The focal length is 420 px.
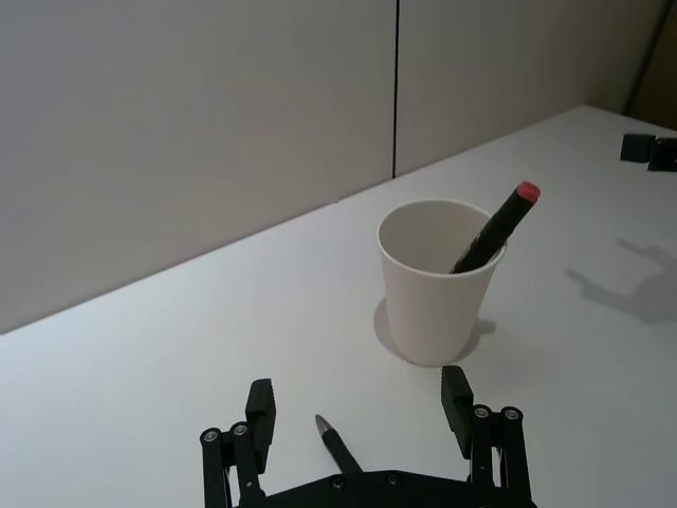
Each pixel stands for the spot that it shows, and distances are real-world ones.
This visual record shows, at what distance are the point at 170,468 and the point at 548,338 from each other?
342mm

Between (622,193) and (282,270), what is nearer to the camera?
(282,270)

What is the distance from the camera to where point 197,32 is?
0.373 m

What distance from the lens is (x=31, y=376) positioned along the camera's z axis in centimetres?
37.0

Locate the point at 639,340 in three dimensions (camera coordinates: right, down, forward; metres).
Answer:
(0.281, 0.079, 0.383)

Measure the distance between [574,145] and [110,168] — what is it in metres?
0.648

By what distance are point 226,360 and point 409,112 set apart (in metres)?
0.394

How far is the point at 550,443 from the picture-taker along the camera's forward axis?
308 millimetres

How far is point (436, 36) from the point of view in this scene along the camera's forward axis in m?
0.518

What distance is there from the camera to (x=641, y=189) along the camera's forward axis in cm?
54.9

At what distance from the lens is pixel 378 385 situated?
348 millimetres

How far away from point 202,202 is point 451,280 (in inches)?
11.68

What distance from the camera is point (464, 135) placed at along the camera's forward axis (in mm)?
641

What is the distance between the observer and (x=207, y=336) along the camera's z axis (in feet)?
1.311

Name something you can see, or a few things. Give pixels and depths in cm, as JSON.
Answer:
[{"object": "white paper cup", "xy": [436, 284], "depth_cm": 29.6}, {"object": "red cap", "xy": [528, 192], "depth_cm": 26.6}]

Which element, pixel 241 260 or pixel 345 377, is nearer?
pixel 345 377

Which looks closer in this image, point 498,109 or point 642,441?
point 642,441

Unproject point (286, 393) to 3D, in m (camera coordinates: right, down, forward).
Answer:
(-0.043, 0.114, 0.346)
